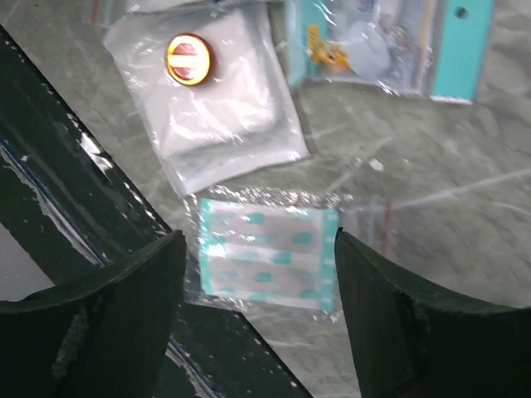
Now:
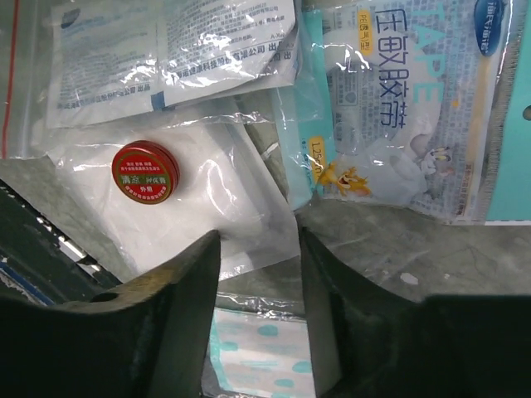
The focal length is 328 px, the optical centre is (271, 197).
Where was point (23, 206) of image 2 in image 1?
[58, 102]
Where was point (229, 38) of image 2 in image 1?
out of view
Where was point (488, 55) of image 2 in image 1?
out of view
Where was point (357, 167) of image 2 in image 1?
[341, 43]
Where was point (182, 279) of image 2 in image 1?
on the gripper
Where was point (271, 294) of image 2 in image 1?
[262, 184]
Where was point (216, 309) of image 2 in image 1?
[209, 201]
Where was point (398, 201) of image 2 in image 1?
[369, 76]
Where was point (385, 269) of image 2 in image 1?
[358, 156]
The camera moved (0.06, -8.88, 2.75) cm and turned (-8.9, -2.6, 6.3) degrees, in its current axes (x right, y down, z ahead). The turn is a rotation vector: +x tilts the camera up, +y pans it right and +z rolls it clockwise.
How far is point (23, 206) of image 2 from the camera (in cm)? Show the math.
Match in image 1: (58, 102)
Lens distortion: small
Without the rotation = (58, 102) rotated by (8.9, 2.6, -6.3) degrees = (56, 72)
Shift in y = 72 - 206 = -134 px
Pixels from centre = 72 - 197 = -125 px
Depth = (focal length * move down - pixels from centre * move ahead) / shift = (328 * (-8.88) - (-125) * 2.75) / (-134) = (-2912.64 - (-343.75)) / (-134) = -2568.89 / (-134) = 19.2 cm
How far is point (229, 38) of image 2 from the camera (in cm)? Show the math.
Match in image 1: out of view, so can't triangulate
Depth: about 9.9 cm
